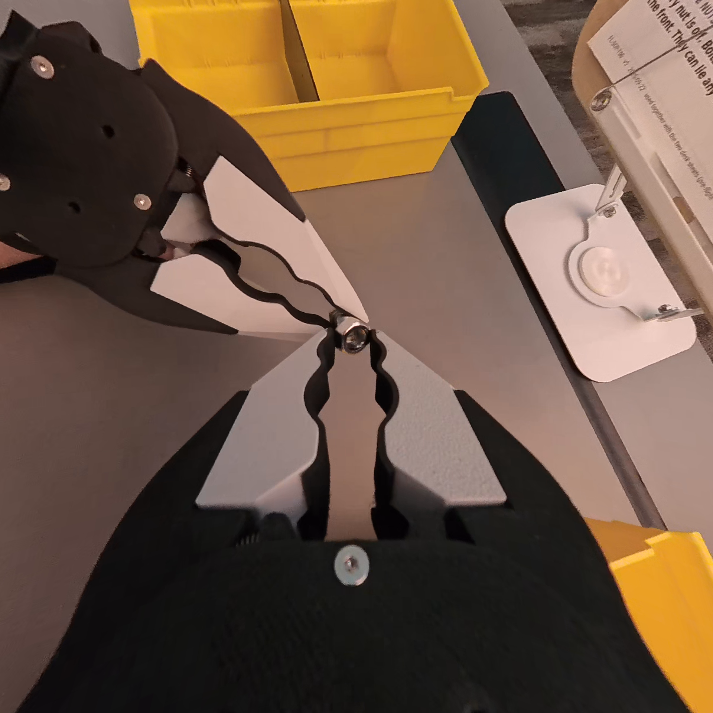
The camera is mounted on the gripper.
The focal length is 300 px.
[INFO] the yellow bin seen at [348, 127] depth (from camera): 26.4 cm
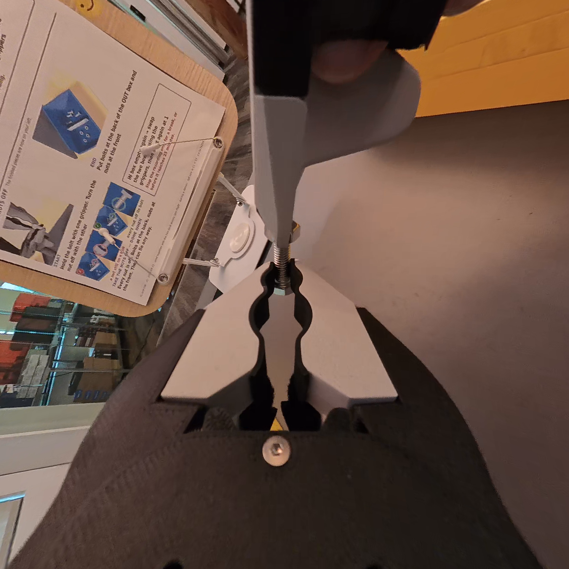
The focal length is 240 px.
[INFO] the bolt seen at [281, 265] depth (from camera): 13.2 cm
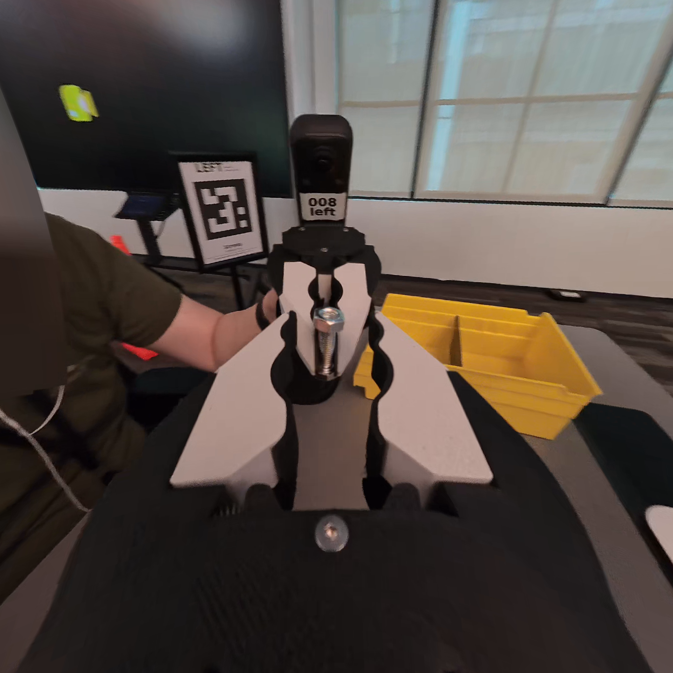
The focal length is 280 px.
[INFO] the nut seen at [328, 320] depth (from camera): 15.2 cm
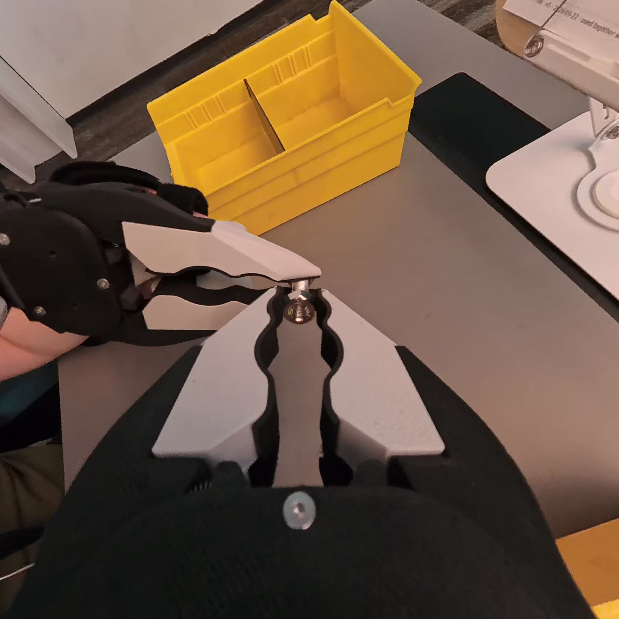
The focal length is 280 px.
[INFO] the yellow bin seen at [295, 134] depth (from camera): 44.1 cm
